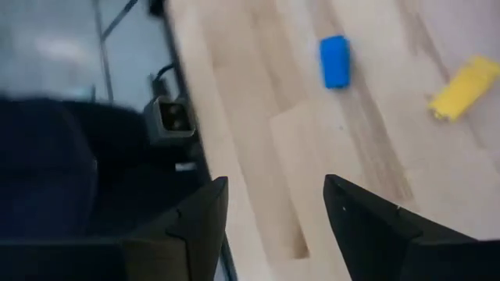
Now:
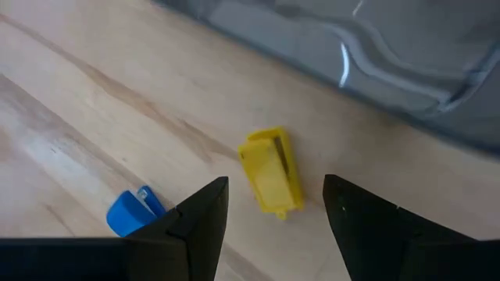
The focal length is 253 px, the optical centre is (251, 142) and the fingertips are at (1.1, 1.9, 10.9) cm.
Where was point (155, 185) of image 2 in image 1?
[354, 44]
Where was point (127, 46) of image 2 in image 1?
out of view
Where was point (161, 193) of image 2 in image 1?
[355, 51]
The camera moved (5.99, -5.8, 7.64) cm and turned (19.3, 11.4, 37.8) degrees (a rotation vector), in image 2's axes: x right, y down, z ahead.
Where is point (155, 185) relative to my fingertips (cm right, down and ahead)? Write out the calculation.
Match in image 1: (354, 44)
Lens distortion: small
Without the rotation = (354, 44) rotated by (-19.3, -11.4, -37.8) degrees = (250, 109)
Shift in x = 250 - 155 = 95 px
Pixels from centre = 250 - 251 = -1 px
Depth = (focal length * move right - pixels from centre * move ahead) / shift = (253 * 5.99 - (-1) * 7.64) / 95 = (1515.47 - (-7.64)) / 95 = 1523.11 / 95 = 16.0 cm
Right of the camera = (x - centre x) * depth / focal length = (155 - 251) * 16.0 / 253 = -6.1 cm
Down from the camera = (y - centre y) * depth / focal length = (185 - 142) * 16.0 / 253 = 2.7 cm
Offset = (right, down, depth) - fingertips = (-6.1, 2.7, 16.0) - (1.1, 1.9, 10.9) = (-7.2, 0.8, 5.1) cm
Is that point where the fingertips would close? no
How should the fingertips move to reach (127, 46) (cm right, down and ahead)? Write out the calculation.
Match in image 1: out of view, so can't triangulate
Estimated depth ≈ 16.3 cm
Right of the camera = (x - centre x) * depth / focal length = (127 - 251) * 16.3 / 253 = -8.0 cm
Down from the camera = (y - centre y) * depth / focal length = (46 - 142) * 16.3 / 253 = -6.2 cm
Offset = (right, down, depth) - fingertips = (-8.0, -6.2, 16.3) - (1.1, 1.9, 10.9) = (-9.1, -8.1, 5.4) cm
Is that point where the fingertips would close? no
